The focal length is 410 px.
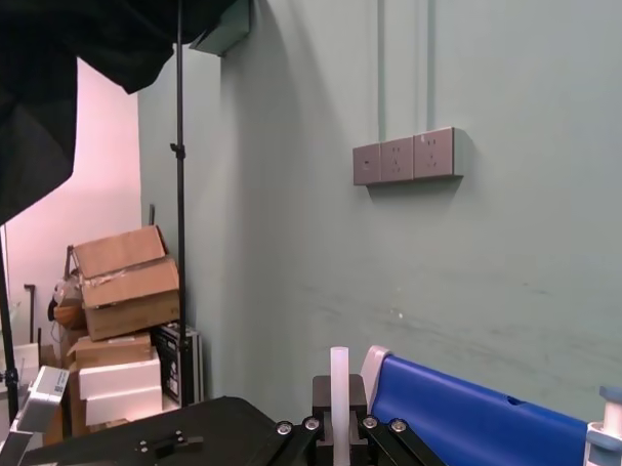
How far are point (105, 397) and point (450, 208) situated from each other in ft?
4.94

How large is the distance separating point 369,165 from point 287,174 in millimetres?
364

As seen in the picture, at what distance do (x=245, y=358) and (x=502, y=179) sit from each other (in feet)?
3.58

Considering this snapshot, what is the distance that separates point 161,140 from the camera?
2.12 metres

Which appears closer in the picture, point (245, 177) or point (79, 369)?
point (245, 177)

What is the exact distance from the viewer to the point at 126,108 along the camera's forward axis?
2395mm

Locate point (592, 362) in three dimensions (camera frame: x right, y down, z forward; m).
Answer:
(0.416, 0.190, 0.583)

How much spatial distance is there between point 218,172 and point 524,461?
142.2 cm

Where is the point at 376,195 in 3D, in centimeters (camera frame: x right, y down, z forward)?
(14.8, -8.5, 91.2)

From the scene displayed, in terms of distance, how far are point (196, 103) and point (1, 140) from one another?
77.0cm

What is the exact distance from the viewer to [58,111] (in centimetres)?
115.5

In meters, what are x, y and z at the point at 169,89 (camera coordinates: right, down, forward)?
(-0.690, -0.701, 1.983)

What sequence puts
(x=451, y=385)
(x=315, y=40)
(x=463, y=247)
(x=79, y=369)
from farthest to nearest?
(x=79, y=369) → (x=315, y=40) → (x=463, y=247) → (x=451, y=385)

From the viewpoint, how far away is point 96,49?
1.14 meters

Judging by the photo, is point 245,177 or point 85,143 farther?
point 85,143

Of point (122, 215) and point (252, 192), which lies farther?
point (122, 215)

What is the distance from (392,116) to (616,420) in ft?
2.38

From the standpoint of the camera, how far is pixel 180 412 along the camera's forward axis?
820 mm

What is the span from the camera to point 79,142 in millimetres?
2286

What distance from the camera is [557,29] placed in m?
0.61

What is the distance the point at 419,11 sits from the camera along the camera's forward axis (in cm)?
80.6

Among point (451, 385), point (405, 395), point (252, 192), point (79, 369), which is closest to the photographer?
point (451, 385)

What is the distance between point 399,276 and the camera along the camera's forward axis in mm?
867
